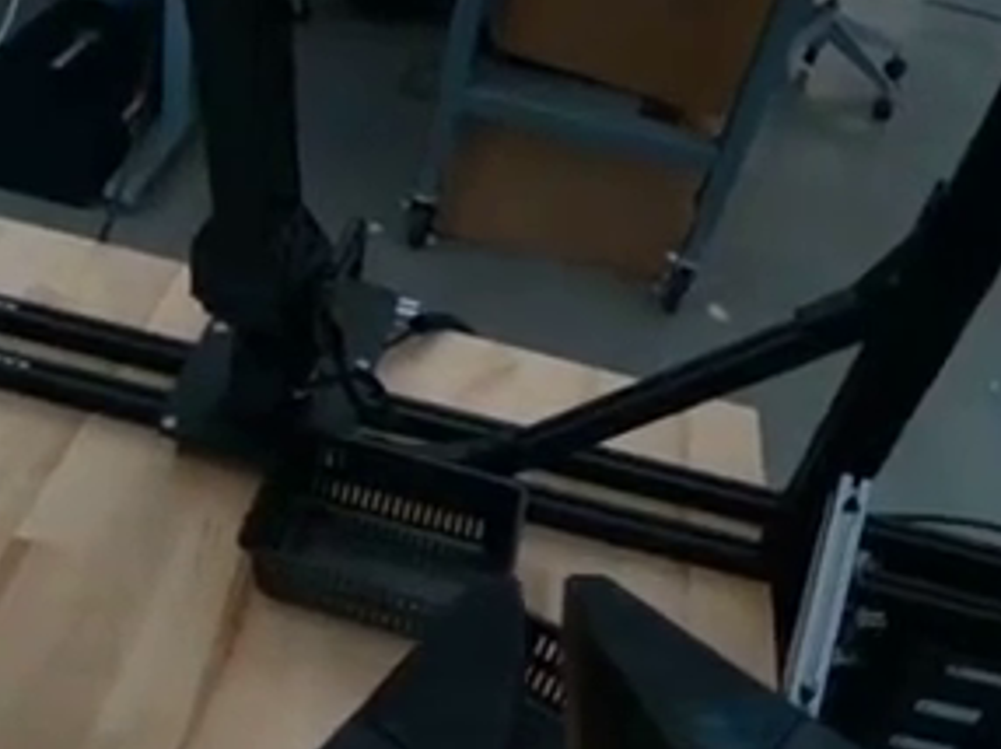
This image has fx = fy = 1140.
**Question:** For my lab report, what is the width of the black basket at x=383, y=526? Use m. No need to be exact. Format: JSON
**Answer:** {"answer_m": 0.17}

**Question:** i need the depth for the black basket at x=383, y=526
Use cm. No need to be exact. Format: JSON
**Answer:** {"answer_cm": 73}

